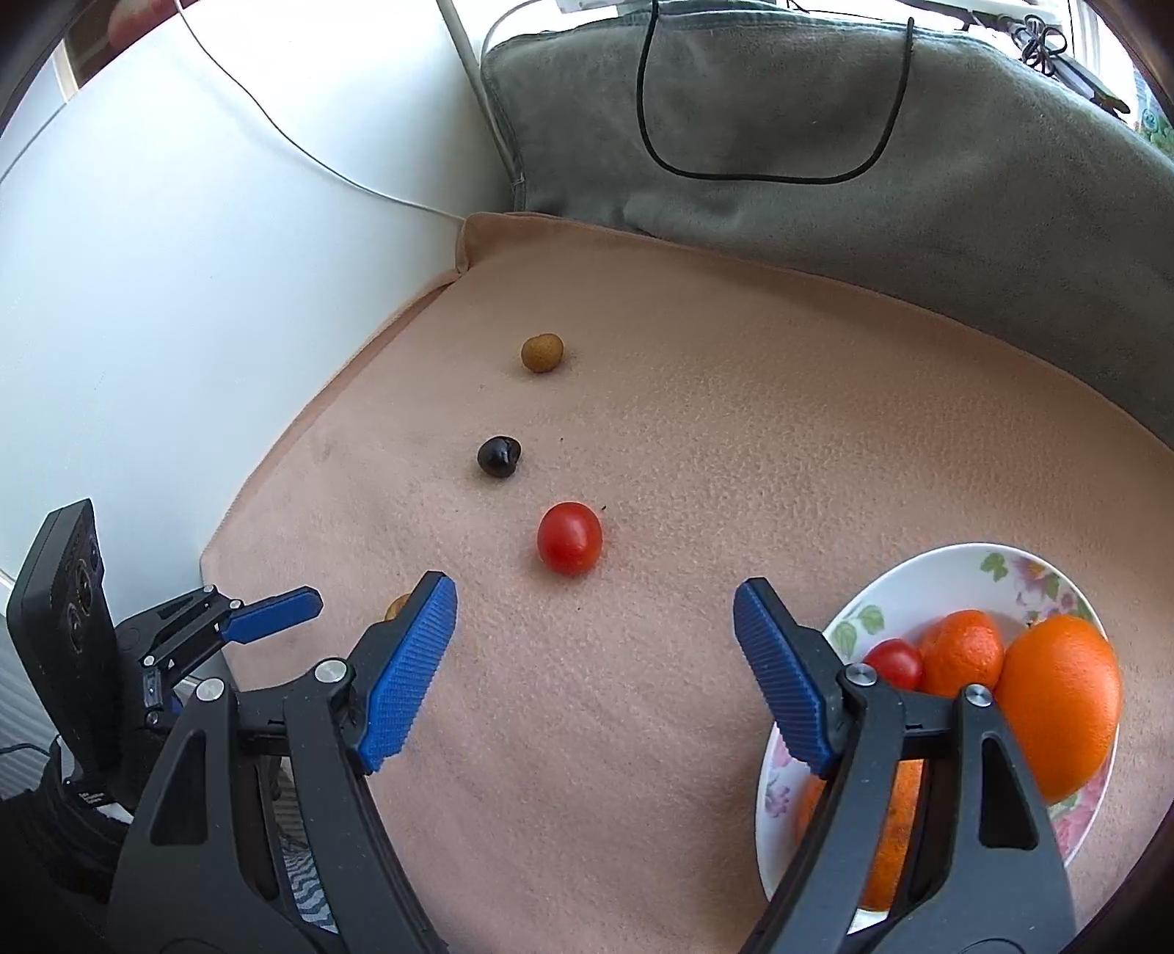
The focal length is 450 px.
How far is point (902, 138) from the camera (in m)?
0.148
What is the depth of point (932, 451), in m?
0.189
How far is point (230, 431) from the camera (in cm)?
29.0
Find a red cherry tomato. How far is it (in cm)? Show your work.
Location: (569, 531)
Edges: (569, 502), (569, 575)
Apparent span = 575 - 502 = 73 px
Real span ≈ 3.3 cm
Depth = focal length × real span / apparent span = 450 × 3.3 / 73 = 20.3 cm
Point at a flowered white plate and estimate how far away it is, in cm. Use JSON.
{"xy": [907, 584], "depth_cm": 14.0}
